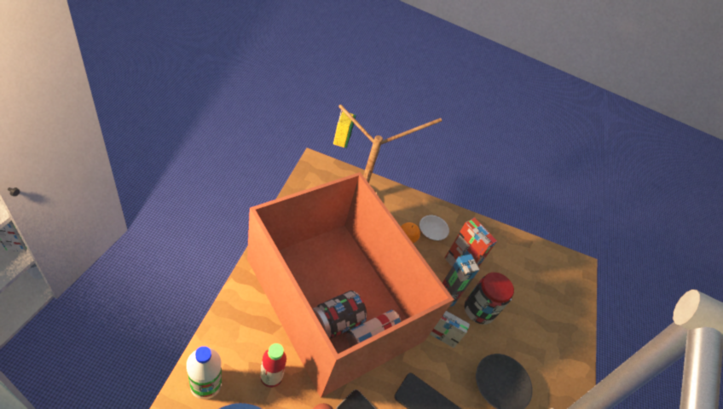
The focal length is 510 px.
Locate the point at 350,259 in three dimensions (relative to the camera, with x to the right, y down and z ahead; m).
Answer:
(-0.029, 0.150, 1.389)

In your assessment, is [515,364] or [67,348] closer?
[515,364]

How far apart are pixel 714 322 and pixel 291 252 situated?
0.939 m

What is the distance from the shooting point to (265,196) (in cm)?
249.9

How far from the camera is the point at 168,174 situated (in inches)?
97.10

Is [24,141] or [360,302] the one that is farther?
[24,141]

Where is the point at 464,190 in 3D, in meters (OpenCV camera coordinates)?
(0.562, -0.077, 2.795)

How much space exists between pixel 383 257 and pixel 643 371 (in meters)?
0.641

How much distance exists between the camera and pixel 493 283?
1275mm

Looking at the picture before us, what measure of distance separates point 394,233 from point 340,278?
21.6 centimetres

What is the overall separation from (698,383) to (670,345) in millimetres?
84

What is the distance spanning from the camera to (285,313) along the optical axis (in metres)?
1.182

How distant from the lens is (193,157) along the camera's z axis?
2564mm

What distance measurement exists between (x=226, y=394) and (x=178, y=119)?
1932 mm

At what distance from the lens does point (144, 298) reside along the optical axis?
2056 millimetres

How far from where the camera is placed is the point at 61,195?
68.49 inches

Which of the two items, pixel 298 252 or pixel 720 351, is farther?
pixel 298 252

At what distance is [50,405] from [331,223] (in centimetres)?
122.3

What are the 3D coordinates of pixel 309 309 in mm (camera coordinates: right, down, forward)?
(-106, 213, 1033)

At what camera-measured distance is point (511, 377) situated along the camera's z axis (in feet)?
4.142

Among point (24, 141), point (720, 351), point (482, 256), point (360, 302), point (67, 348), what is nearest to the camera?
point (720, 351)

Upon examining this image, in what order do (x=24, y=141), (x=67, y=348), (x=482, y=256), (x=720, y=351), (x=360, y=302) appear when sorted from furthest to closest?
(x=67, y=348), (x=24, y=141), (x=482, y=256), (x=360, y=302), (x=720, y=351)

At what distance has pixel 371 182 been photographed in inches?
62.37
